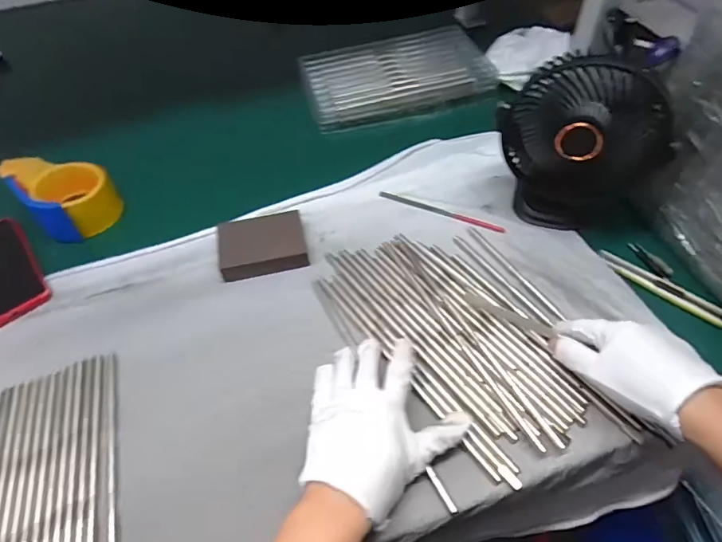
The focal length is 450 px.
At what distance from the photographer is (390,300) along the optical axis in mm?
470

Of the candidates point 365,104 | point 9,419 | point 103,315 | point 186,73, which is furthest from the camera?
point 186,73

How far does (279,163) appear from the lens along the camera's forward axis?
1125mm

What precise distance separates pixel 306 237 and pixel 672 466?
0.44 meters

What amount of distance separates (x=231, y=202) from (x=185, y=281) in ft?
2.07

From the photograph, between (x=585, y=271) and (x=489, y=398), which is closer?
(x=489, y=398)

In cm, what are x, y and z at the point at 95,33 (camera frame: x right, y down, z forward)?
(-53.4, -47.7, 91.0)

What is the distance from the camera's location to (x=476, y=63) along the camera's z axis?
26.81 inches

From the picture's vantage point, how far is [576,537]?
2.973 ft

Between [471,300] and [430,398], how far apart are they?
0.11 metres

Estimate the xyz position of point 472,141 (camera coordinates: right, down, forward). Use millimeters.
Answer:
(153, -178, 622)

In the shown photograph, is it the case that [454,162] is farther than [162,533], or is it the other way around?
[454,162]

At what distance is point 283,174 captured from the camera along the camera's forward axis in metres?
1.13

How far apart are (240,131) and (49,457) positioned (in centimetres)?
86.6

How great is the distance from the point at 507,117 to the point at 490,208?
0.388ft

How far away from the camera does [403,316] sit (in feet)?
1.50

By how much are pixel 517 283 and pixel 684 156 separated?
0.641 feet

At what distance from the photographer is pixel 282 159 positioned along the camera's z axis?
3.686ft

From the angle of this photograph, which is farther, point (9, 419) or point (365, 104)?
point (365, 104)

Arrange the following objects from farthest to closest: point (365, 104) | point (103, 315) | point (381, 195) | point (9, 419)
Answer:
point (365, 104), point (381, 195), point (103, 315), point (9, 419)

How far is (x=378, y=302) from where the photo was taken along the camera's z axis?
0.47 metres

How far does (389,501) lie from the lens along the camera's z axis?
0.32 m

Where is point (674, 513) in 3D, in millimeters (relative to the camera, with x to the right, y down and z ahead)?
(455, 352, 657)
